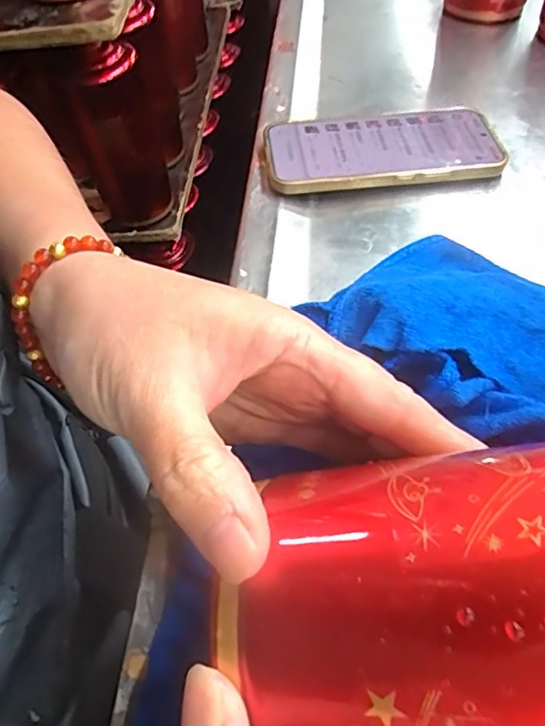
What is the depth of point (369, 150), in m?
0.388
